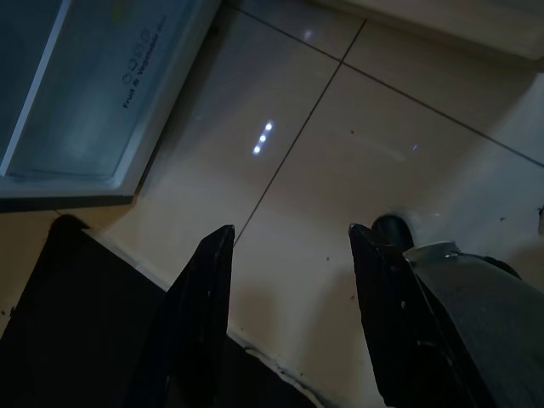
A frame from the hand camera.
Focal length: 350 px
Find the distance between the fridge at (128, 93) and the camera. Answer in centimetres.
57.2 cm.
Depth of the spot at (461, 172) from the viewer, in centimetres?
55.6 cm.
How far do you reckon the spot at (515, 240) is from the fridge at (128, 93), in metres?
0.659 m.
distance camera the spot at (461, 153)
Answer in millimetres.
555 mm.
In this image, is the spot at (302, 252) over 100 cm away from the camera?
No.
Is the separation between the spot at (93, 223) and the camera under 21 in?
No.
